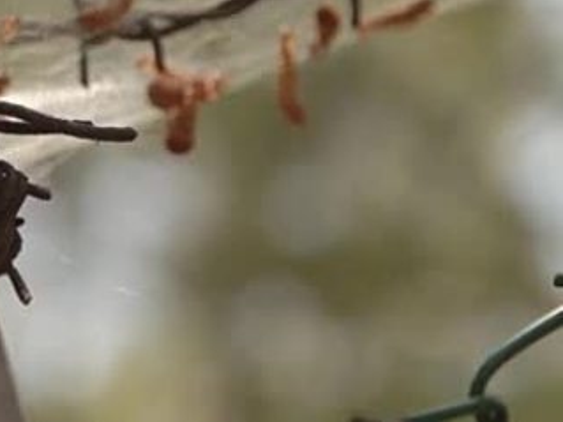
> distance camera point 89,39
Along the camera's viewing axis, point 89,39 is 23.9 inches out.
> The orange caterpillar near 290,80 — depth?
The orange caterpillar near 290,80 is at a depth of 26.0 inches.
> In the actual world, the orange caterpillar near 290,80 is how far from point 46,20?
The Euclidean distance from the orange caterpillar near 290,80 to point 46,20 measures 2.6 inches.
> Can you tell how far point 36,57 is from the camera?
Point 36,57 lies at roughly 23.9 inches from the camera.
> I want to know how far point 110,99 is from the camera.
Measured from the camera, point 110,99 is 24.4 inches away.
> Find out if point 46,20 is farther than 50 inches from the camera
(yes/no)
No.
